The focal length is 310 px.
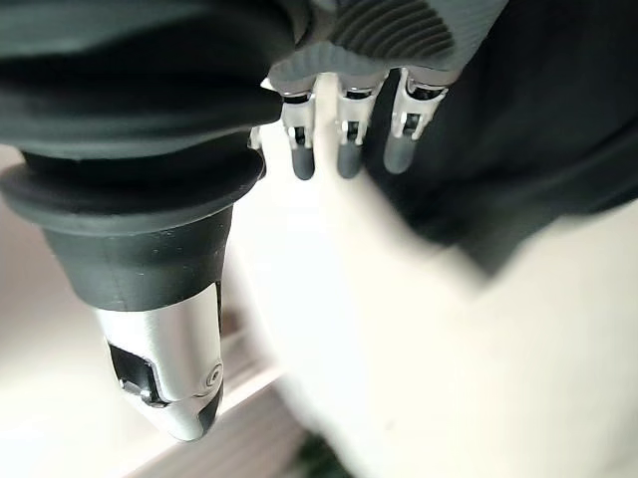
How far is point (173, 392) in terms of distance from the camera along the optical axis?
83mm

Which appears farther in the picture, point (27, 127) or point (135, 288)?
point (135, 288)

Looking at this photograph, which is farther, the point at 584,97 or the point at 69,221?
the point at 584,97

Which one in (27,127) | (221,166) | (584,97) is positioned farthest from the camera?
(584,97)

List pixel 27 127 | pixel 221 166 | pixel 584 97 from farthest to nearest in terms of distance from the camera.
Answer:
1. pixel 584 97
2. pixel 221 166
3. pixel 27 127

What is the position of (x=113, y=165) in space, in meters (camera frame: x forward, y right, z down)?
(0.051, -0.031, -0.014)

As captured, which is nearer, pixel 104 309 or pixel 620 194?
pixel 104 309

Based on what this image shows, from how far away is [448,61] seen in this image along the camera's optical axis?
90 millimetres

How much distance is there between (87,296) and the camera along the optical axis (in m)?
0.069

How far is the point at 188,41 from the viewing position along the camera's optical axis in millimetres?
45

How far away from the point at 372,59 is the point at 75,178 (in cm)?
7.4

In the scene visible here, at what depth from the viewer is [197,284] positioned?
0.074m

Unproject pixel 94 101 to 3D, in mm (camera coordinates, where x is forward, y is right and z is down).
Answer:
(43, -29, -21)

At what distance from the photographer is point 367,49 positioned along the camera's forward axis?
7.8 centimetres

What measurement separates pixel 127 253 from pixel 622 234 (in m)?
0.369

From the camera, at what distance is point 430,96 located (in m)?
0.134

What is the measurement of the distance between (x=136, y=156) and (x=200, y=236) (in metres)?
0.021

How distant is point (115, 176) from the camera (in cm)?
5.2

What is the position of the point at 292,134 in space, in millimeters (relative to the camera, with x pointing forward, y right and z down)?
(167, -6, -63)

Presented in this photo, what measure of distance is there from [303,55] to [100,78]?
0.059 metres

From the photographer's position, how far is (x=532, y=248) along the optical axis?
0.998ft

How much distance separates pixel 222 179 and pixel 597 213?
0.323 metres

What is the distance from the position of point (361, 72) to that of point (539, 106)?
0.217m
